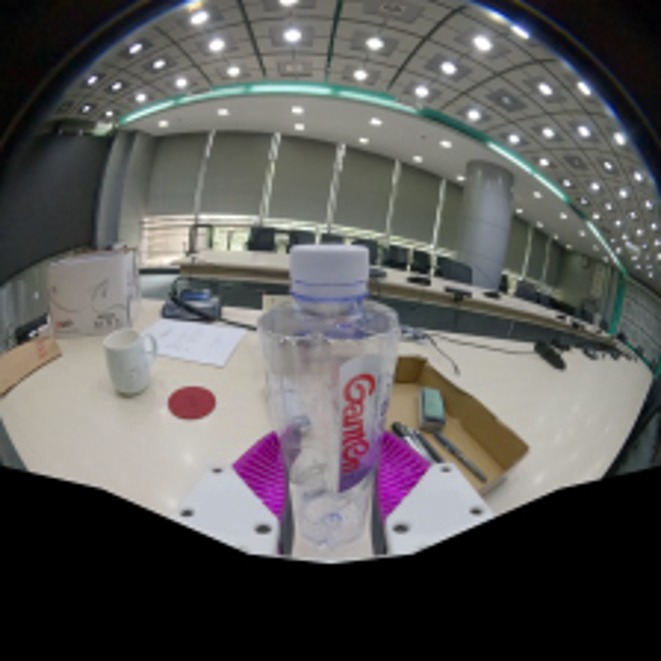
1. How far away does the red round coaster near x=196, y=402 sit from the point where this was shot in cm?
The depth of the red round coaster near x=196, y=402 is 39.1 centimeters.
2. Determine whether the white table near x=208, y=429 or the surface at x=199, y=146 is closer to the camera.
Comparing how far the white table near x=208, y=429 and the surface at x=199, y=146 are from the camera, the nearer is the white table near x=208, y=429.
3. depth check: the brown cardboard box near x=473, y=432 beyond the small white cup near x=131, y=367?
Yes.
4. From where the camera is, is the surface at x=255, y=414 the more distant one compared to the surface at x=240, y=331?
No.
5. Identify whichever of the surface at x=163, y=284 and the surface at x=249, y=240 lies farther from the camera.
In this photo, of the surface at x=163, y=284 and the surface at x=249, y=240, the more distant one is the surface at x=249, y=240.
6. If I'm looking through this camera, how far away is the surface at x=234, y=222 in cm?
The surface at x=234, y=222 is at a depth of 460.9 centimeters.
